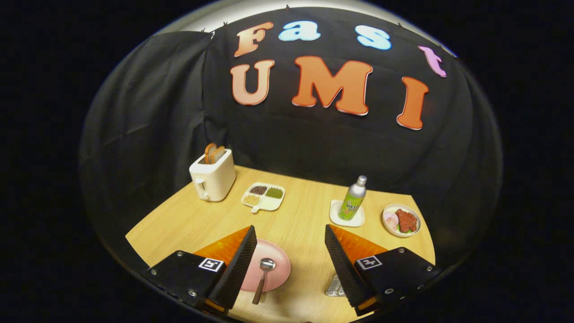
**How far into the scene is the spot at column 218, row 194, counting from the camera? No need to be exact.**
52 cm or so.

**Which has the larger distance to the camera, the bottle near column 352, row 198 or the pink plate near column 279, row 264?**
Farther: the bottle

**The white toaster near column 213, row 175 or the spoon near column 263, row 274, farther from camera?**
I'd go with the white toaster.

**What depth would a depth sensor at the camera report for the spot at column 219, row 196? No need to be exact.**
Close to 52 cm.

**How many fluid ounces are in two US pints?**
32 fluid ounces

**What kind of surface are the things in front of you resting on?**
A light wooden tabletop

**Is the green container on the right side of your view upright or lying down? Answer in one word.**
Upright

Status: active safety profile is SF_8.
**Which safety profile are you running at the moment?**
The active safety profile is SF_8.

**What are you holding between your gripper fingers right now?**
Nothing is held between my gripper fingers.

